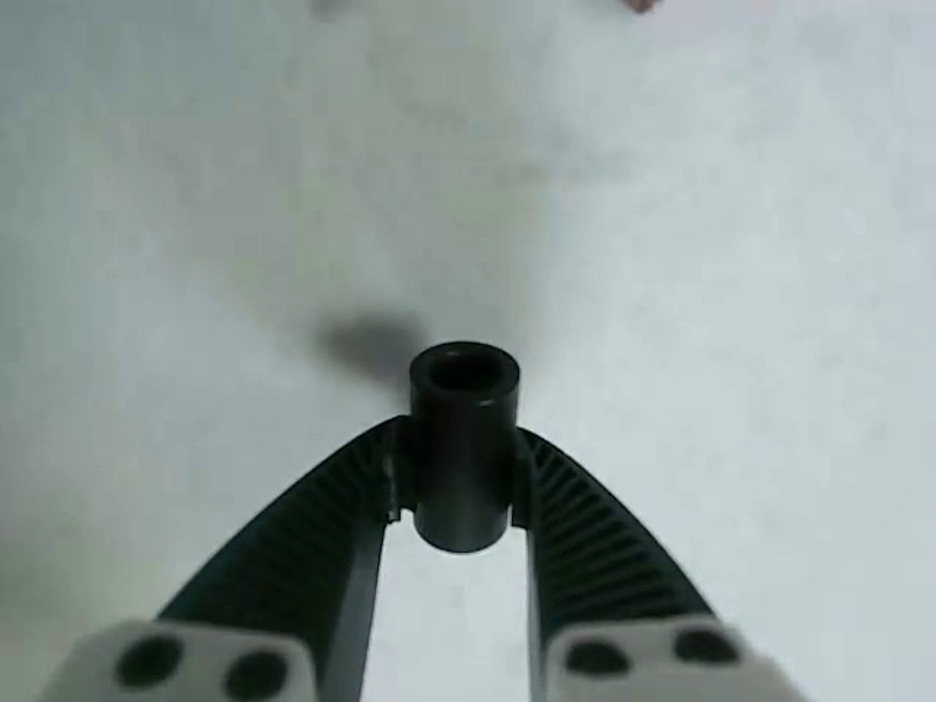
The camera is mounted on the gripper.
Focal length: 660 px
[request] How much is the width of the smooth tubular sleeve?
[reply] 19 millimeters
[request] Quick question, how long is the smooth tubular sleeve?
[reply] 42 millimeters
